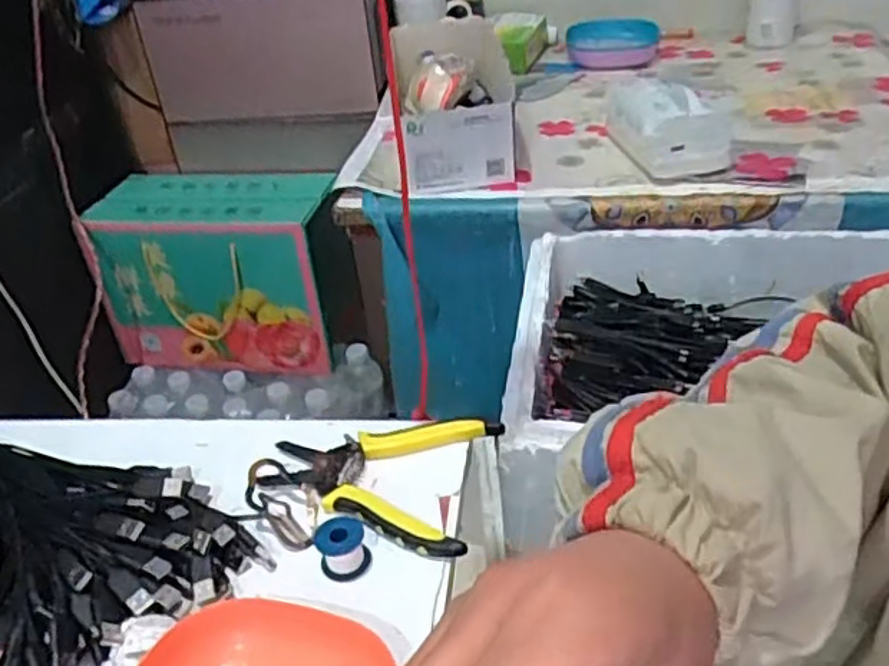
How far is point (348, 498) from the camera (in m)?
0.547
